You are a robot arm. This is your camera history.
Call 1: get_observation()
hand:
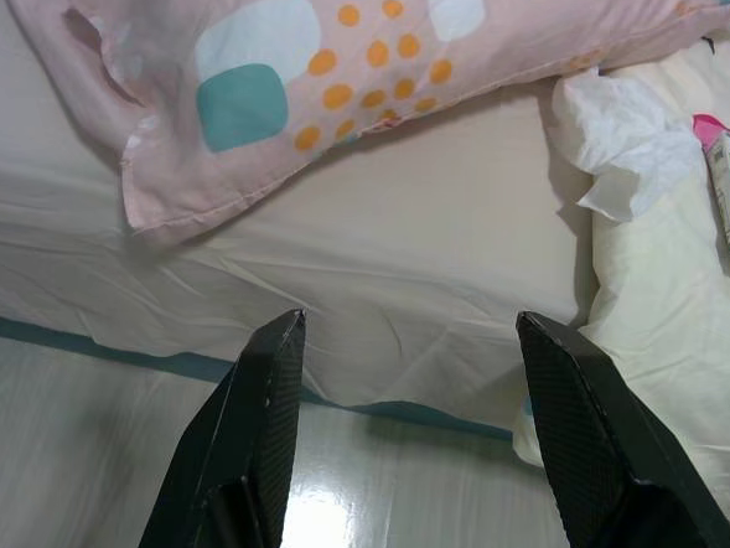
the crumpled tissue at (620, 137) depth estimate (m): 0.374
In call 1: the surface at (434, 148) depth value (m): 0.386
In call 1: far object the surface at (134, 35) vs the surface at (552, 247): surface at (552, 247)
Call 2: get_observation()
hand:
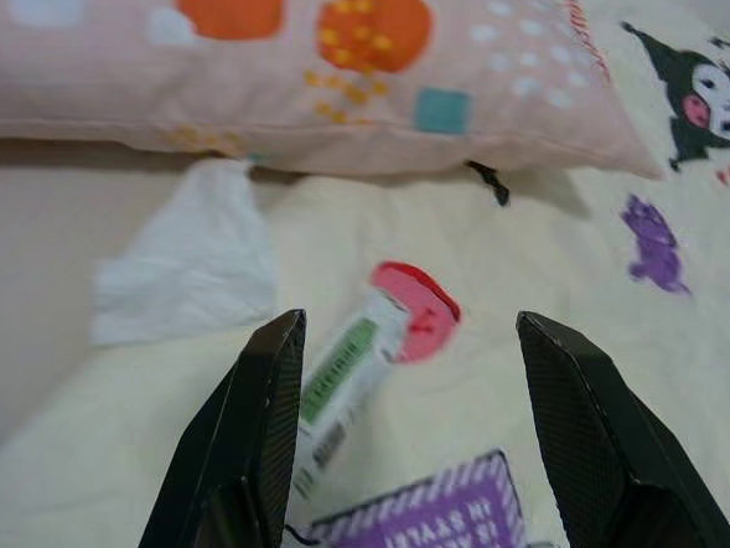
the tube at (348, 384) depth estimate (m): 0.284
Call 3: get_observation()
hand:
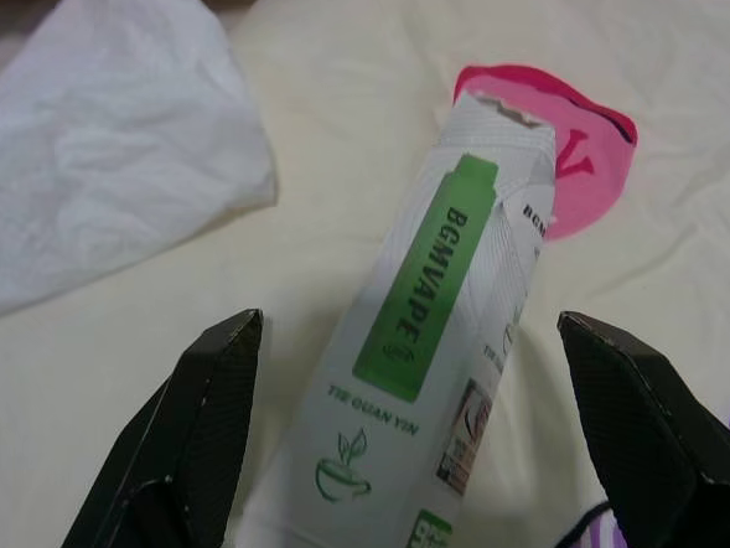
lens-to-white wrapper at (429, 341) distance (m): 0.113
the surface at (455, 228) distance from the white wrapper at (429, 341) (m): 0.032
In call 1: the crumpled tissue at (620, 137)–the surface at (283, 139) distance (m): 0.269
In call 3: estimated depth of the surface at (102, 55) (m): 0.141
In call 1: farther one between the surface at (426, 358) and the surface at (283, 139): surface at (426, 358)
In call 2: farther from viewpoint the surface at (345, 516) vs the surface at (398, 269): surface at (398, 269)
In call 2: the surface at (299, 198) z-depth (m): 0.346
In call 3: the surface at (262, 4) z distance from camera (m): 0.178
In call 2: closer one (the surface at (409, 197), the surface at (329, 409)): surface at (329, 409)
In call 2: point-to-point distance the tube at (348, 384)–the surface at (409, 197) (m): 0.159
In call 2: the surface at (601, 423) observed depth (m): 0.073
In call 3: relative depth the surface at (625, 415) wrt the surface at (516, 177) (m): -0.058
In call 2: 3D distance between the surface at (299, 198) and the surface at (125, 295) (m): 0.134
